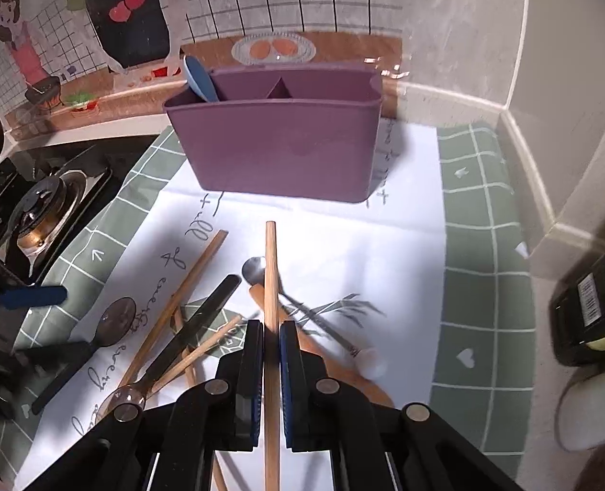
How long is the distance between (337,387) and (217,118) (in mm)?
220

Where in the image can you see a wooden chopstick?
(271, 262)

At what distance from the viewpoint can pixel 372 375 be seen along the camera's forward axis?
17.5cm

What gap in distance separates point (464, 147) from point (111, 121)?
618 millimetres

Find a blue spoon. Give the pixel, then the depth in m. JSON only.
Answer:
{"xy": [199, 78], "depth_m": 0.243}

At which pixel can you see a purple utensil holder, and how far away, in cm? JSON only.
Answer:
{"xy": [282, 143], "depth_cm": 23.3}

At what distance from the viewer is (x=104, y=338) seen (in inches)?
7.77

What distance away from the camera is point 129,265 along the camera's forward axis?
253mm

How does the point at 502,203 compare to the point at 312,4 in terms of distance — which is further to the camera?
the point at 312,4

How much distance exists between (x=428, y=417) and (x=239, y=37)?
42.7 centimetres

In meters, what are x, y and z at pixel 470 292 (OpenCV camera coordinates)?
(0.136, 0.036, 0.208)

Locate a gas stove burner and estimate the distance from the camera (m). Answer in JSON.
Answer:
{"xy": [42, 210], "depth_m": 0.274}

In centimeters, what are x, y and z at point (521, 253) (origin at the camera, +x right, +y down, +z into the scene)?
(19.2, 0.5, 20.5)

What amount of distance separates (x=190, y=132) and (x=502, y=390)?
32.9cm

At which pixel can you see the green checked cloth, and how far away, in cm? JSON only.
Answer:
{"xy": [483, 262], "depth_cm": 21.8}

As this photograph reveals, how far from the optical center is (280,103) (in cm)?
20.1

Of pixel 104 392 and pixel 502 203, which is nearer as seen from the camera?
pixel 104 392

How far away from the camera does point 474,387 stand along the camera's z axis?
0.543ft

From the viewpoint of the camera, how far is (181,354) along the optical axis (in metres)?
0.19

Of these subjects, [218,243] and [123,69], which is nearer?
[218,243]

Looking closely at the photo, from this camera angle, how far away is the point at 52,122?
20.08 inches

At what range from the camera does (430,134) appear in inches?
13.15
